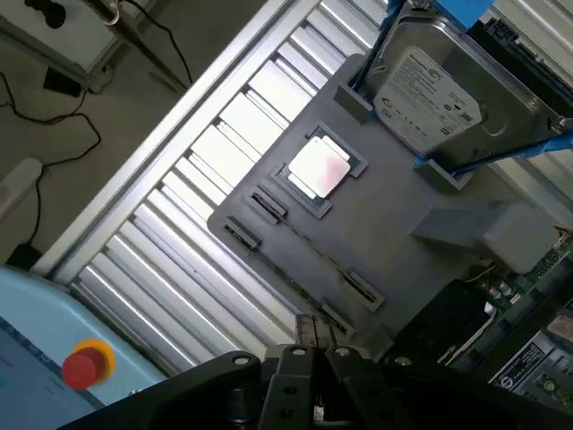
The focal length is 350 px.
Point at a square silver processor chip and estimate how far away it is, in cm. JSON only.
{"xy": [319, 167], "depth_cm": 30.0}
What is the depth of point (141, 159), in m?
0.33
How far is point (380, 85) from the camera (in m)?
0.25
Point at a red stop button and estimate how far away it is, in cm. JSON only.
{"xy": [84, 367], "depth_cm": 27.1}
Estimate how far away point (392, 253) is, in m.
0.31
